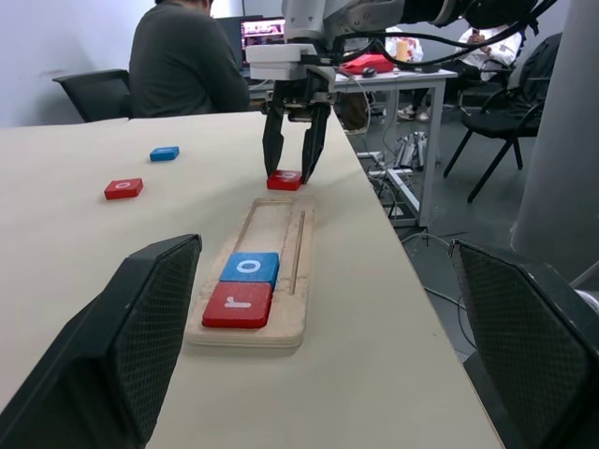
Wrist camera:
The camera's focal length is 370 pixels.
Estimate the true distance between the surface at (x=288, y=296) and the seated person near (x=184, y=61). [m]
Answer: About 0.990 m.
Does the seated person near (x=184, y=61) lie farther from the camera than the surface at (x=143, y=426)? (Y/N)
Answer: Y.
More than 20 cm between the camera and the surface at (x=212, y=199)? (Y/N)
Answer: Y.
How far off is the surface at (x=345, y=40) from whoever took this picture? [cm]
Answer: It's about 36.1 cm away.
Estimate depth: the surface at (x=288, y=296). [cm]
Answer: The camera is 19.4 cm from the surface at (x=288, y=296).
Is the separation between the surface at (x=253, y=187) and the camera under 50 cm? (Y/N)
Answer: Y.
